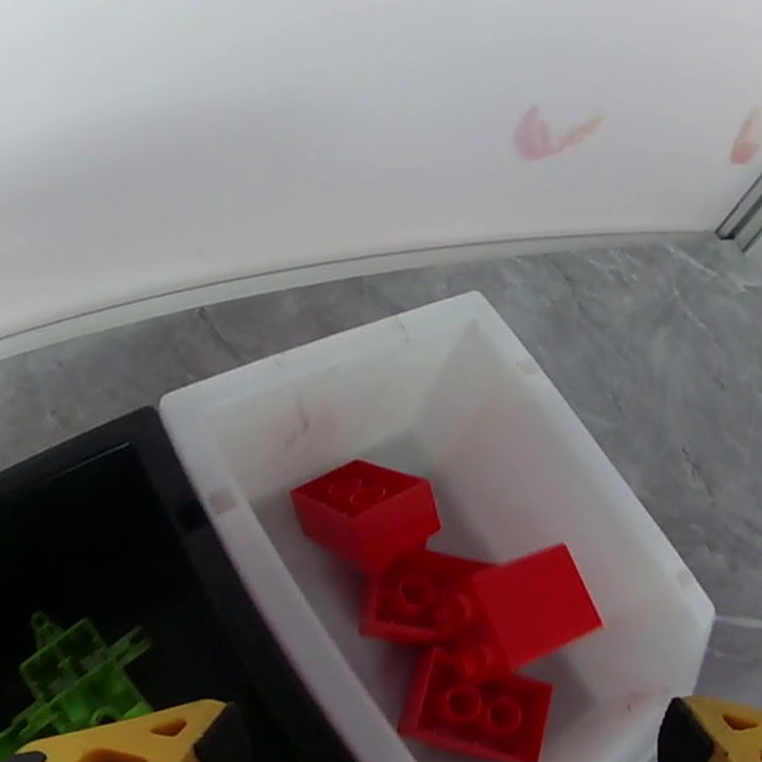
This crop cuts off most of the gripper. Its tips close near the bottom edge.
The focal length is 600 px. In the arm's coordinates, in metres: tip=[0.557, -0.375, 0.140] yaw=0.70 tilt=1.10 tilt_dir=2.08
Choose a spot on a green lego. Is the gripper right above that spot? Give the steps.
Green lego: at (79, 684)
Where the gripper would land: (397, 747)
Error right in the picture: about -0.089 m
Error up in the picture: about 0.007 m
Picture right, in the arm's axes = (cos(yaw), sin(yaw)) = (cos(0.70), sin(0.70)) = (0.765, 0.644)
Picture up, in the arm's axes = (-sin(yaw), cos(yaw)) = (-0.644, 0.765)
Move = error right * picture right + error up * picture up = -0.089 * (0.765, 0.644) + 0.007 * (-0.644, 0.765) = (-0.073, -0.052) m
New position = tip + move = (0.557, -0.375) + (-0.073, -0.052) = (0.484, -0.427) m
Distance to move = sqrt((-0.073)^2 + (-0.052)^2) = 0.090 m
Lined up (within 0.02 m)? 0.090 >= 0.02, so no
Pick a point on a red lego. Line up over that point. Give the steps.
Red lego: at (369, 512)
Where the gripper would land: (397, 747)
Error right in the picture: about -0.004 m
Error up in the picture: about 0.076 m
Picture right, in the arm's axes = (cos(yaw), sin(yaw)) = (cos(0.70), sin(0.70)) = (0.765, 0.644)
Picture up, in the arm's axes = (-sin(yaw), cos(yaw)) = (-0.644, 0.765)
Move = error right * picture right + error up * picture up = -0.004 * (0.765, 0.644) + 0.076 * (-0.644, 0.765) = (-0.052, 0.056) m
New position = tip + move = (0.557, -0.375) + (-0.052, 0.056) = (0.505, -0.319) m
Distance to move = sqrt((-0.052)^2 + 0.056^2) = 0.076 m
Lined up before moving (within 0.02 m)? 0.076 >= 0.02, so no
